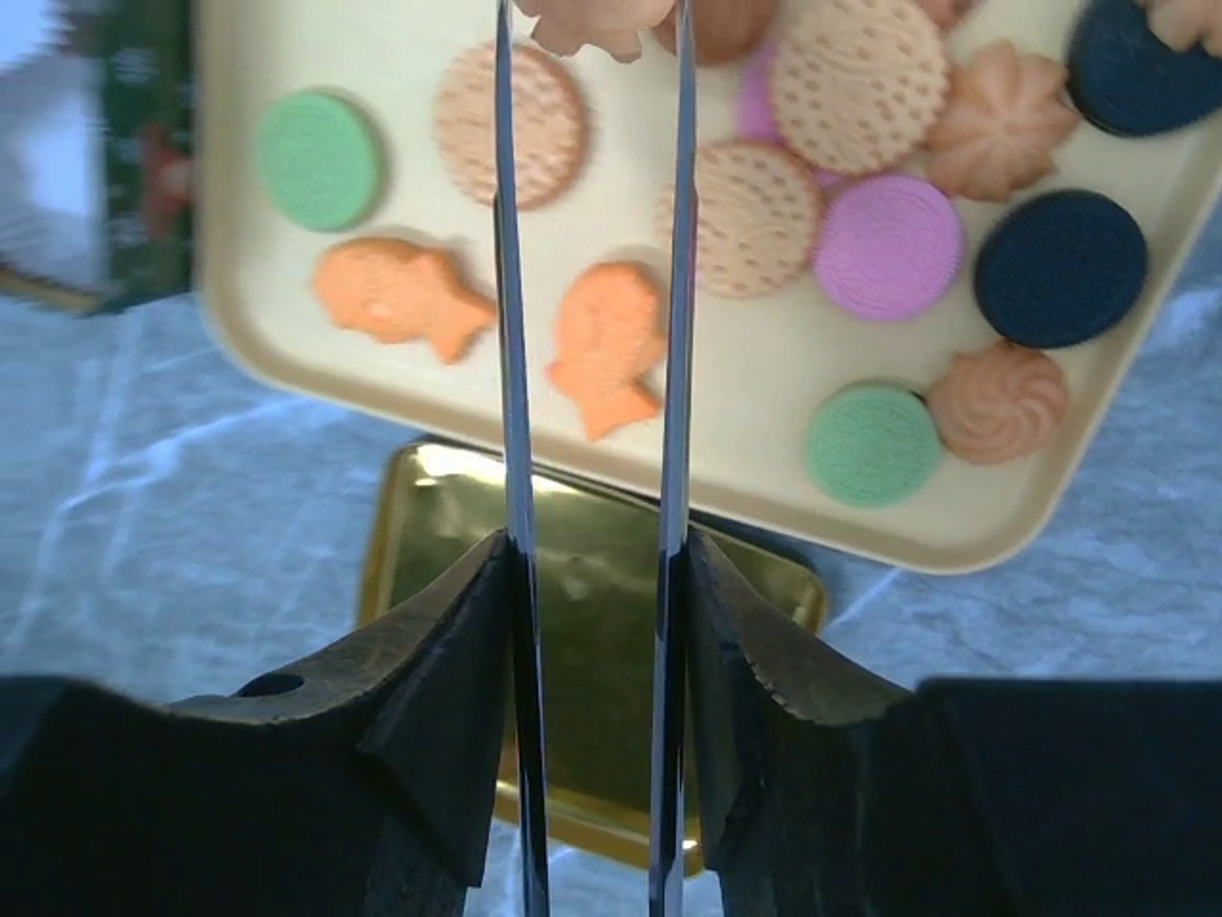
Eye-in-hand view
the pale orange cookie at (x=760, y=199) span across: 3.6 centimeters
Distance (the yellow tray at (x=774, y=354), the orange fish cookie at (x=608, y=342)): 5.6 centimeters
